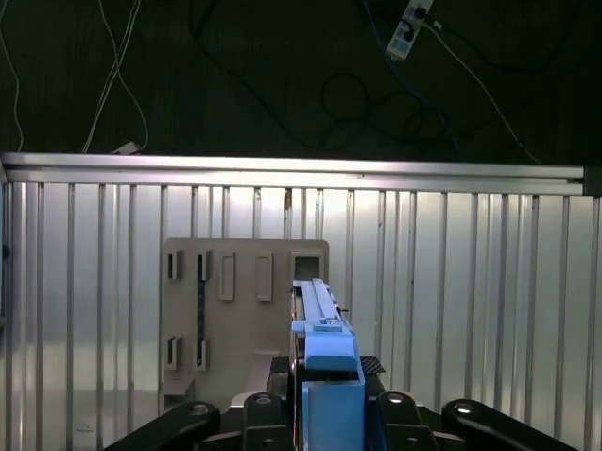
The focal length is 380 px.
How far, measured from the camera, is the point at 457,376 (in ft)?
1.570

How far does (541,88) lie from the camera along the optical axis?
129.2 centimetres

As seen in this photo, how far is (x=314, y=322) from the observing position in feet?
0.527

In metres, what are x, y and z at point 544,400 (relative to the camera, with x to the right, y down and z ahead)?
(0.315, 0.226, 0.479)

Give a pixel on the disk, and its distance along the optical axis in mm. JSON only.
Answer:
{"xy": [319, 321], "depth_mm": 163}

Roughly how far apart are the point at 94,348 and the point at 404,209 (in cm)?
43.6

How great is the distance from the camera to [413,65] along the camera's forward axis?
1.288 meters

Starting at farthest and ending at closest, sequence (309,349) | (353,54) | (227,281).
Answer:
(353,54) → (227,281) → (309,349)

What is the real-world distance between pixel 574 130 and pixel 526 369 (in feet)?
3.814

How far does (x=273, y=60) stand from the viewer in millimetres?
1287

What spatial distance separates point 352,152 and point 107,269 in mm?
973

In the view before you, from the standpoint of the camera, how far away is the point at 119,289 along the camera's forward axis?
0.476 m

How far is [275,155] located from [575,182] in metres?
0.969

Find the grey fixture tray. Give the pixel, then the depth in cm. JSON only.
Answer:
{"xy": [235, 312], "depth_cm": 46.9}

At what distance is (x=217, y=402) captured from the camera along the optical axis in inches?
18.47

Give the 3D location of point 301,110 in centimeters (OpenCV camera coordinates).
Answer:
(0.0, -39.5, 129.1)

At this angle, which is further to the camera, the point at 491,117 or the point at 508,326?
the point at 491,117

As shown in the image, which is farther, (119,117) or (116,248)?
(119,117)

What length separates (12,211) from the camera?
0.473m
